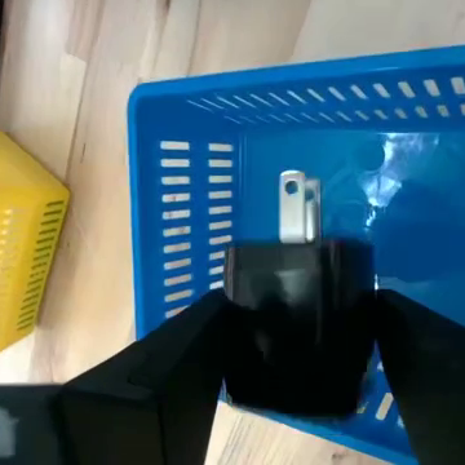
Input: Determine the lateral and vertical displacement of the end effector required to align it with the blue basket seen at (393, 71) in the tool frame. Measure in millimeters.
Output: Move 23 millimeters to the right and 59 millimeters up.
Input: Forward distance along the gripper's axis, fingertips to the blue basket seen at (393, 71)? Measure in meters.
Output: 0.019 meters ahead.
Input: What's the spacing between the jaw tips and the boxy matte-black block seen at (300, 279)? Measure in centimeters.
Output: It measures 2.3 centimeters.
